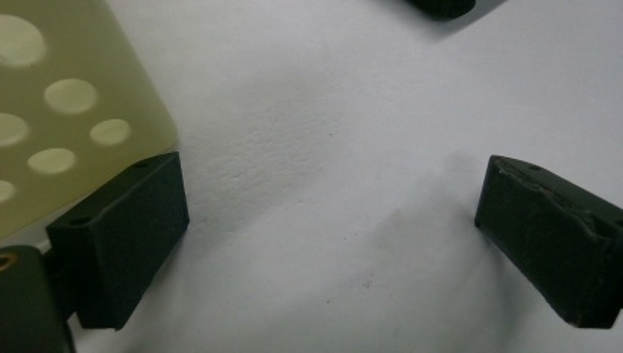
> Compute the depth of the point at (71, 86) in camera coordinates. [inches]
3 in
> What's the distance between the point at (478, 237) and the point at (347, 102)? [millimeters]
62 mm
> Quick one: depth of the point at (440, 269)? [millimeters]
92 mm
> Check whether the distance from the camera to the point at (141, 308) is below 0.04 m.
no
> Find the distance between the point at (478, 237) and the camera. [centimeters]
10 cm
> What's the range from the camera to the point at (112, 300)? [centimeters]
6 cm
